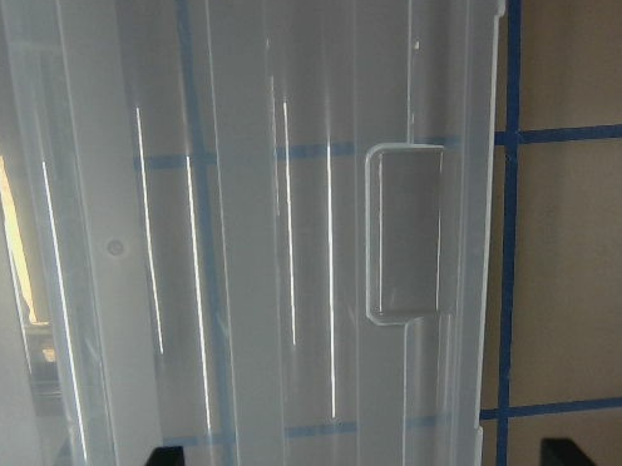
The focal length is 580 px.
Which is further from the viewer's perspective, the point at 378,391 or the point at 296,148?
the point at 378,391

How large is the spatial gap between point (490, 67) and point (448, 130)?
5.6cm

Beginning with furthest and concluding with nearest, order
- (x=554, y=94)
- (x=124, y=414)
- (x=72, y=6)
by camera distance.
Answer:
(x=124, y=414) → (x=554, y=94) → (x=72, y=6)

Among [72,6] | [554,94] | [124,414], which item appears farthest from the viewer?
[124,414]

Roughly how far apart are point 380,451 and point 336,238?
0.652ft

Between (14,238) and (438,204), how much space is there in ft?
1.07

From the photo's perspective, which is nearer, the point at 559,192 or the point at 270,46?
the point at 270,46

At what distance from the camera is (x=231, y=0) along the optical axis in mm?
415

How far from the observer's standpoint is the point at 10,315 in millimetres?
454

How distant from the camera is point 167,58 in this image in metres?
0.42

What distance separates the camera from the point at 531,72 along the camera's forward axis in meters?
0.44

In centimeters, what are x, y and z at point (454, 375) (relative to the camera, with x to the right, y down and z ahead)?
(12.3, 12.2, 49.6)

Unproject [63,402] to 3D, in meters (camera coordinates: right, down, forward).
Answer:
(-0.202, 0.139, 0.474)

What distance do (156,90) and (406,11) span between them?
0.19m

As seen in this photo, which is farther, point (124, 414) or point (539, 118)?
point (124, 414)

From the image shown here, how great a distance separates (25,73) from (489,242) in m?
0.37

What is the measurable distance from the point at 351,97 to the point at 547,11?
156 mm

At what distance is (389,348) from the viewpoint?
48.7cm

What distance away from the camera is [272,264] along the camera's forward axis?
0.46 meters

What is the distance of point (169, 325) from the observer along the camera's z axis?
46.8cm

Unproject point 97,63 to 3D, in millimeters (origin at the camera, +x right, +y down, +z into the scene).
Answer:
(-151, -120, 417)

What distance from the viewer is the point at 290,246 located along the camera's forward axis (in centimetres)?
46.0

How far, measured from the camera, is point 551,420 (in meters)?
0.51
